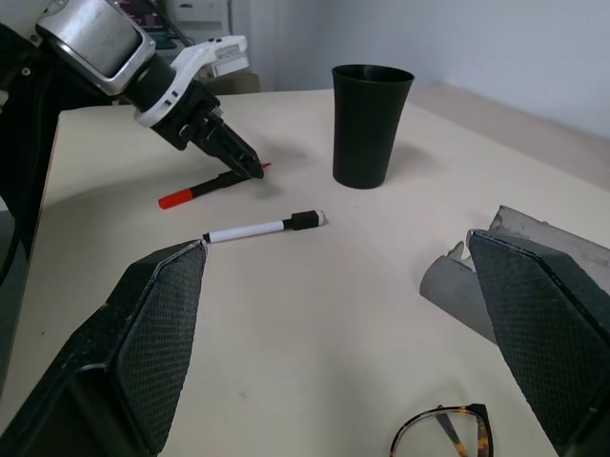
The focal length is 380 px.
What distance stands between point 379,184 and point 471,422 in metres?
0.265

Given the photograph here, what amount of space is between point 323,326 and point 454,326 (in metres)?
0.089

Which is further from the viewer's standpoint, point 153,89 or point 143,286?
point 153,89

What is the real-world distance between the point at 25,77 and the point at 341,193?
284 mm

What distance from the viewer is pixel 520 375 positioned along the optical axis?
78mm

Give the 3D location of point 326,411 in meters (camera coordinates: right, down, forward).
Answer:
(0.012, 0.098, 0.197)

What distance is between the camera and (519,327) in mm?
79

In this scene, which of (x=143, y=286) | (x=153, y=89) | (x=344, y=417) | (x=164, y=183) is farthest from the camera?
(x=164, y=183)

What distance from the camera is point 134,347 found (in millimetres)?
61

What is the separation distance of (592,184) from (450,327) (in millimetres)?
342

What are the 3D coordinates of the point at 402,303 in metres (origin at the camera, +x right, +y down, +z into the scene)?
(0.071, 0.054, 0.268)

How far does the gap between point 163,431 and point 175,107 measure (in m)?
0.292

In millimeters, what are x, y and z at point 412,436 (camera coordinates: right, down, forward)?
(55, 106, 188)

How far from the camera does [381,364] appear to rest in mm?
224

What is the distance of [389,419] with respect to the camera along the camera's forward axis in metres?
0.195

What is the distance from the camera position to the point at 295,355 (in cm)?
22.7

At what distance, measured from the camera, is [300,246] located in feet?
1.042

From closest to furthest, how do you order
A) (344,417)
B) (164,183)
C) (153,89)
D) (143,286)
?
(143,286) < (344,417) < (153,89) < (164,183)

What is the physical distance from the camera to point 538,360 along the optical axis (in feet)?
0.238

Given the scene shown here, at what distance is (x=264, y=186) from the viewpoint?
0.401 meters

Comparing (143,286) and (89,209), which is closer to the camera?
(143,286)

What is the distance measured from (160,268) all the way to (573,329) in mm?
75

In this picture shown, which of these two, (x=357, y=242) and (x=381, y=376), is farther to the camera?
(x=357, y=242)
